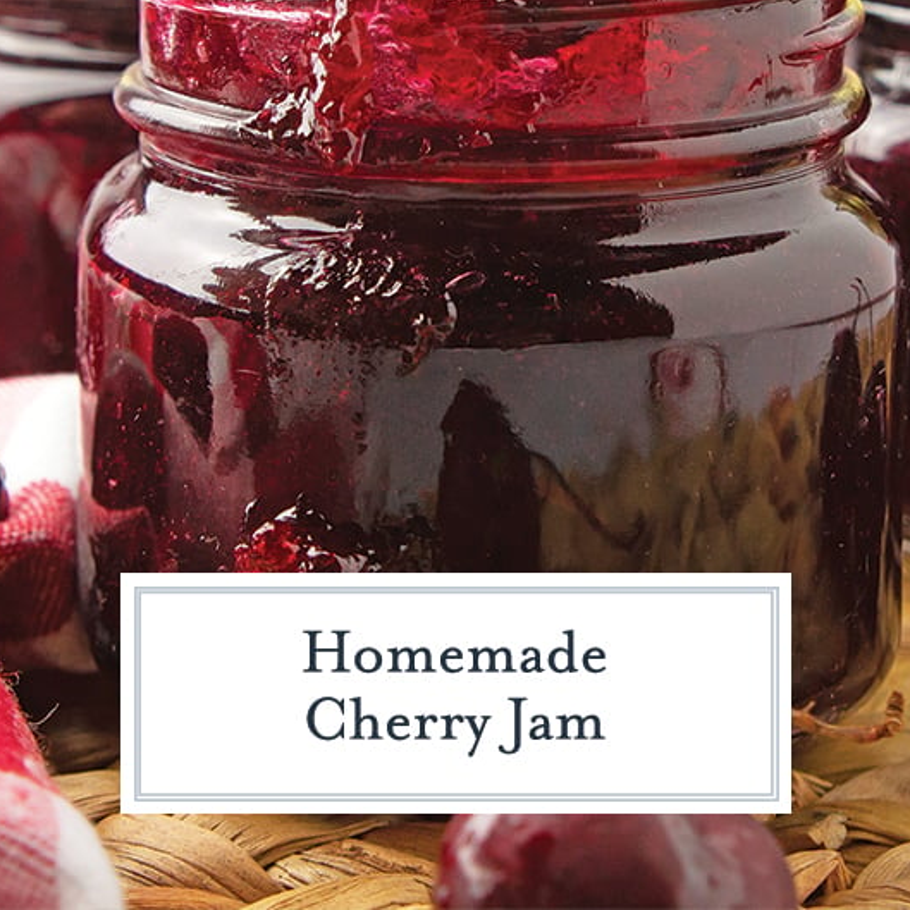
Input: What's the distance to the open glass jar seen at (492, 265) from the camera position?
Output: 11.5 inches.
